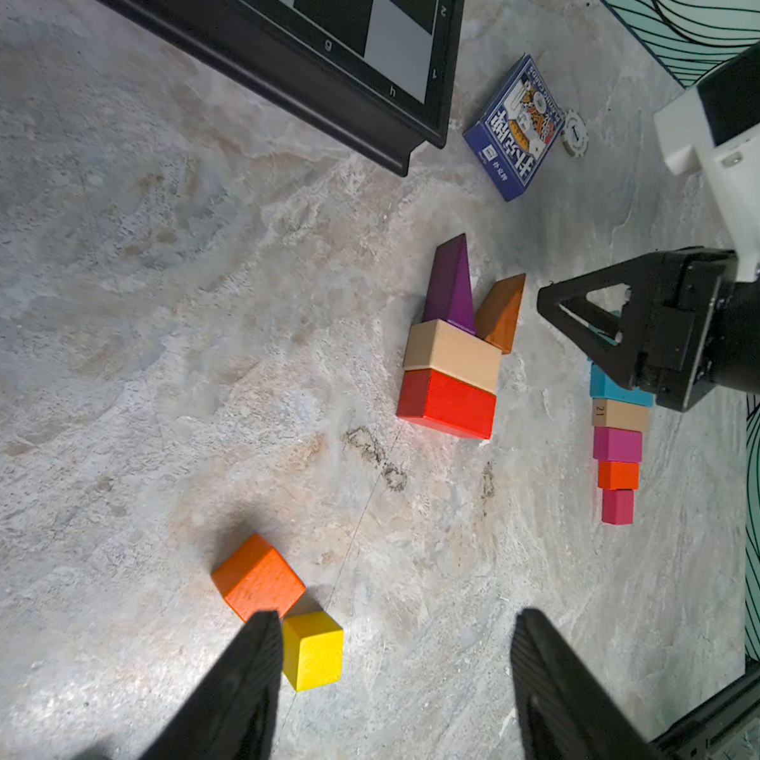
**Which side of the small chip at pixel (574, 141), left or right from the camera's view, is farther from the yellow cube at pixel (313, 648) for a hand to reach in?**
right

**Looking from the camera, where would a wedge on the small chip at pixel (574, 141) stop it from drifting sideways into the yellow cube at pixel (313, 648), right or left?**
left

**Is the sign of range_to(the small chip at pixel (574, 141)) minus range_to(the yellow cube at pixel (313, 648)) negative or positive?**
positive

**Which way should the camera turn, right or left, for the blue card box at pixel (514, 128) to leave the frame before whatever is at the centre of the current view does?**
left

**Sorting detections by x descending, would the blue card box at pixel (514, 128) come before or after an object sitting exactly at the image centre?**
before

